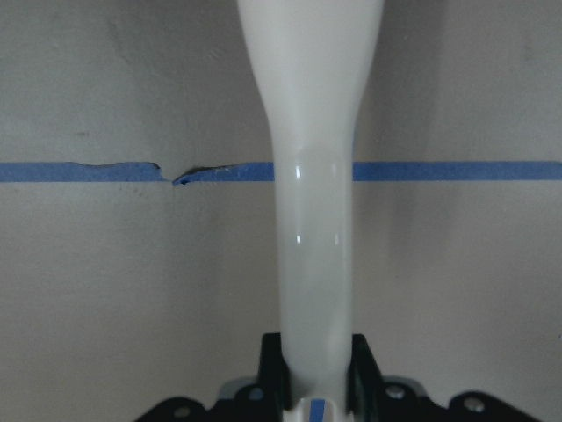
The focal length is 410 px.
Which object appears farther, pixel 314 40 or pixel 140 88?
pixel 140 88

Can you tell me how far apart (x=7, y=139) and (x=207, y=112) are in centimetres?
9.0

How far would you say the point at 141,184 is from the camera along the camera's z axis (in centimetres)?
19.3

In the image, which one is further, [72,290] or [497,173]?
[72,290]

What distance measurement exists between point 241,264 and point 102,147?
9.0 centimetres

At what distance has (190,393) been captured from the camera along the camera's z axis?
277mm

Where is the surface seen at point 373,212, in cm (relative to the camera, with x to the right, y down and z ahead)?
(4.6, 0.0, 20.3)

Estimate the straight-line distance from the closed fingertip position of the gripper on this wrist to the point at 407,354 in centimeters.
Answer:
12.5

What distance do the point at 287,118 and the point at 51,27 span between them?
109 mm

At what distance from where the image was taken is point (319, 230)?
0.397 ft

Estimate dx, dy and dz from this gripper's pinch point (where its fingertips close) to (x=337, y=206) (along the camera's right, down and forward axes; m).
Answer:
(0.004, -0.060, -0.040)

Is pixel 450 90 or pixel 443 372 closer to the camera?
pixel 450 90

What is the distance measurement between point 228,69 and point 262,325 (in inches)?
5.84

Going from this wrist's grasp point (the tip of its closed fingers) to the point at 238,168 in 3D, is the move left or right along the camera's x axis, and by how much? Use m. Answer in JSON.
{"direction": "left", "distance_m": 0.032}

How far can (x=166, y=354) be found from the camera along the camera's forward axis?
25.6 cm

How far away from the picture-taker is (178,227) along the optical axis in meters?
0.21

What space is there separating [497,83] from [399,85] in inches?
1.64

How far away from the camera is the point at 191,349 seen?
25.4 centimetres

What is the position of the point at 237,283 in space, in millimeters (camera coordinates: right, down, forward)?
(-25, 39, 226)

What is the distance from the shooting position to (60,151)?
18.3 centimetres

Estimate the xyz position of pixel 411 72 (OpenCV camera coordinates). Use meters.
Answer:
(0.053, -0.058, 0.168)

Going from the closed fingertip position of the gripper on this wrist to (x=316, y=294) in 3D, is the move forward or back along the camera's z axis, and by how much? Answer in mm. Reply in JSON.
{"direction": "back", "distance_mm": 35}

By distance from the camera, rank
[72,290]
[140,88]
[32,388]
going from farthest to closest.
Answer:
[32,388], [72,290], [140,88]

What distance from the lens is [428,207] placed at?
20.3cm

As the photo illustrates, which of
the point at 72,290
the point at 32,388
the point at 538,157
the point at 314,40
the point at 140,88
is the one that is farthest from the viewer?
the point at 32,388

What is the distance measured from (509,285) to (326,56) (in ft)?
0.62

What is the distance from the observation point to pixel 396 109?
0.18m
